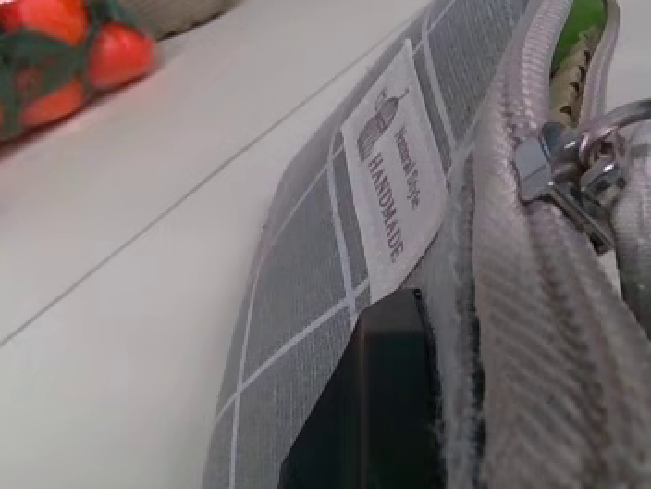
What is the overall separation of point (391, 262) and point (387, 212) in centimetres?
1.2

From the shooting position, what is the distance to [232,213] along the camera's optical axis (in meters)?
0.260

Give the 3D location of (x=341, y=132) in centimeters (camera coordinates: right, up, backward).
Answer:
(0.4, 2.6, -16.9)

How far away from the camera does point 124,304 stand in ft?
0.773

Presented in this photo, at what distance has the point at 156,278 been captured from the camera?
0.794 ft

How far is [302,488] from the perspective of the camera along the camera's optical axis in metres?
0.068

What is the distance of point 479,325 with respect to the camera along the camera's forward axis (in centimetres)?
6.4

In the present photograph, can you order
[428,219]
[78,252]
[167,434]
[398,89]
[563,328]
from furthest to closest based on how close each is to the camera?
[78,252], [167,434], [398,89], [428,219], [563,328]

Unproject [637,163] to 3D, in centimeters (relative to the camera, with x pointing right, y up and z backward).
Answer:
(2.9, 0.8, -6.7)

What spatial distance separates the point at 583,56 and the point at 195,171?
212 millimetres

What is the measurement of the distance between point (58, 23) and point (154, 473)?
0.266m

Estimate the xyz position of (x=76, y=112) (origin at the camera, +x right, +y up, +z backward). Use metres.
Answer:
(-0.133, 0.071, -0.400)

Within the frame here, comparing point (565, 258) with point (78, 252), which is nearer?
point (565, 258)

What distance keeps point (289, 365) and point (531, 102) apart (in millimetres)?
75

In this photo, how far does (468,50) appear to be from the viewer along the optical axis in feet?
0.427

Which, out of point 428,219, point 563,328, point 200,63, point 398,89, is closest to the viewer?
point 563,328

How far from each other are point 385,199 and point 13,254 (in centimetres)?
20.8

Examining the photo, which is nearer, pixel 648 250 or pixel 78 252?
pixel 648 250

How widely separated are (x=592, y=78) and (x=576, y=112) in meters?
0.015

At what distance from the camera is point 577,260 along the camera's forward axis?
2.49 inches

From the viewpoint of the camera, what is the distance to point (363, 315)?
0.078 meters

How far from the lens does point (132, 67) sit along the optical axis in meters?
0.398

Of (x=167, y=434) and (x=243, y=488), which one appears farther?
(x=167, y=434)
